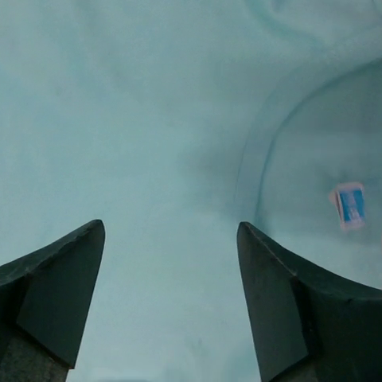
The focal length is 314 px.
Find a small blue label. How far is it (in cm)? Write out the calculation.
Position in the image: (350, 205)
Endpoints: (337, 206), (364, 205)
Span in the image = √((364 - 337)² + (206 - 205)²) = 27 px
Physical span ≈ 1.6 cm
Depth = focal length × physical span / span in the image = 314 × 1.6 / 27 = 18.6 cm
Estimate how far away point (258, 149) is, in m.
0.200
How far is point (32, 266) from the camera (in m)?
0.089
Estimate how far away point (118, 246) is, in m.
0.264
